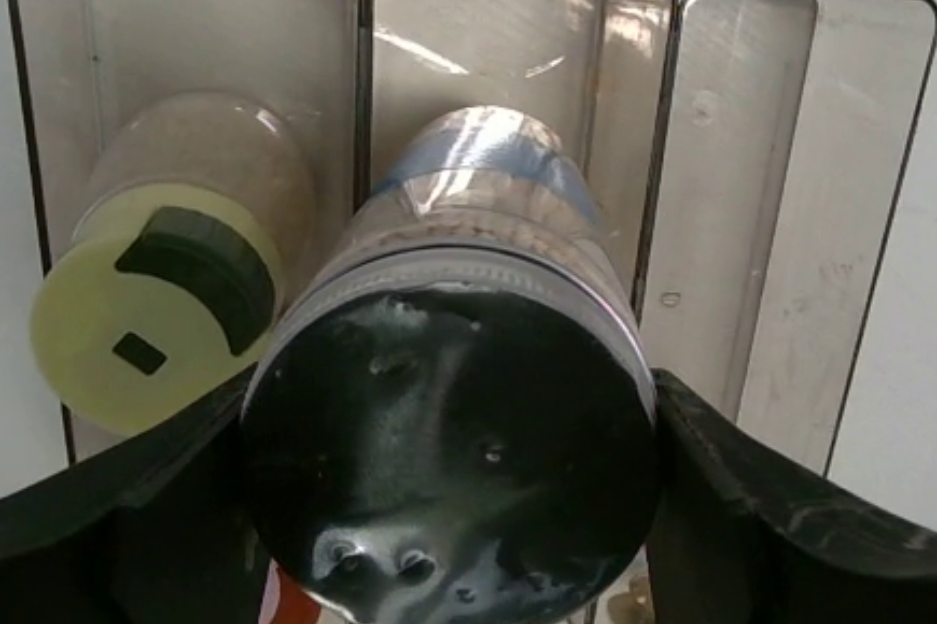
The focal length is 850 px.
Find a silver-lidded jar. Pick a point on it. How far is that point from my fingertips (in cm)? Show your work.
Where the fingertips would meet: at (461, 385), depth ≈ 14.9 cm
Silver-lidded jar: at (453, 474), depth ≈ 10.5 cm
Ahead = object depth - fingertip depth = 10.5 - 14.9 = -4.4 cm
Right of the fingertips ≈ 0.1 cm
Down from the fingertips ≈ 0.6 cm
Distance = √(ahead² + right² + down²) = √((-4.4)² + 0.1² + 0.6²) = 4.4 cm
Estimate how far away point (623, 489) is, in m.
0.110
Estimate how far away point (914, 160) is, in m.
0.315
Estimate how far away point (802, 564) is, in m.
0.067
